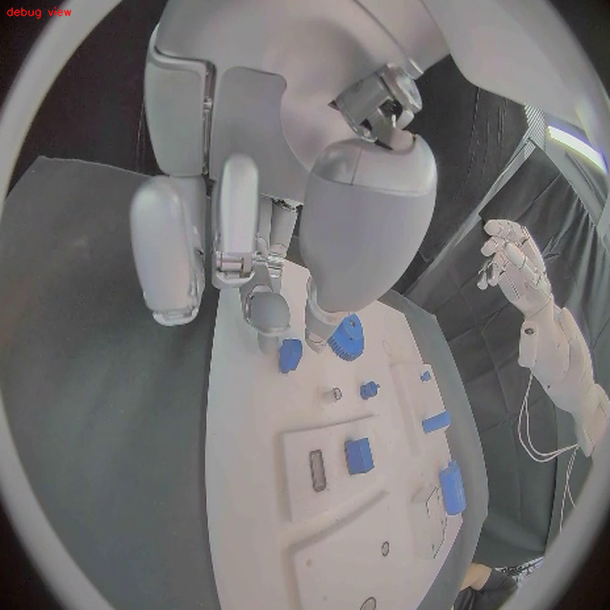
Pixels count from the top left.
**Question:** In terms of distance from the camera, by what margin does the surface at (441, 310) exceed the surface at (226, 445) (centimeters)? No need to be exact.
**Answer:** 102 centimeters

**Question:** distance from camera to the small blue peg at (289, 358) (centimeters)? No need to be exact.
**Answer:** 13 centimeters

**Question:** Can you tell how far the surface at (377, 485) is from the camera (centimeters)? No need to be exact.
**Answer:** 13 centimeters

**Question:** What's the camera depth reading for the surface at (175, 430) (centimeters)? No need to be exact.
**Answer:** 8 centimeters

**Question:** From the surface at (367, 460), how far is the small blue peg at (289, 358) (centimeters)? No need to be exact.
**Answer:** 9 centimeters

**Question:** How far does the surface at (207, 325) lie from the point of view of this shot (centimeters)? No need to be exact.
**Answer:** 13 centimeters

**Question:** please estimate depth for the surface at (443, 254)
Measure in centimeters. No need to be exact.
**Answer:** 106 centimeters

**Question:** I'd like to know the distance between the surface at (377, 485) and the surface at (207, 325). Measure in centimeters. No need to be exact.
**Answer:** 20 centimeters

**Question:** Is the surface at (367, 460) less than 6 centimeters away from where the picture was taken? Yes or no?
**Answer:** no

